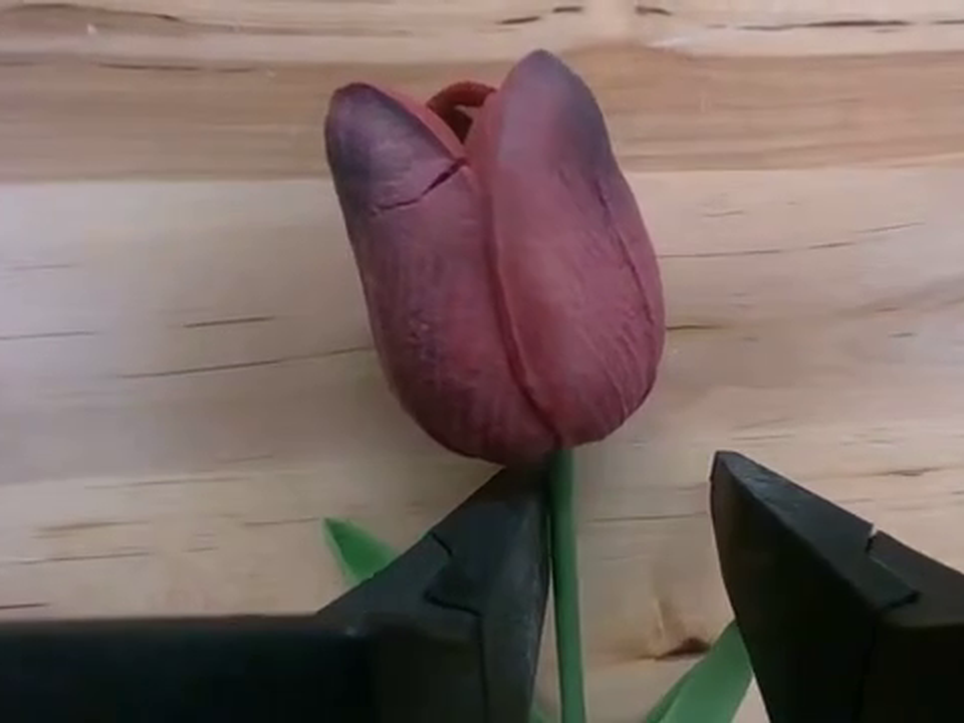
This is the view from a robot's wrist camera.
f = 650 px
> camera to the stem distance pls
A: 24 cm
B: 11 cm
B: 11 cm
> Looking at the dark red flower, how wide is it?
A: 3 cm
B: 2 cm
A: 3 cm
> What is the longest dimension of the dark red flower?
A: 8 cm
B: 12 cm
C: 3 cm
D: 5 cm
D: 5 cm
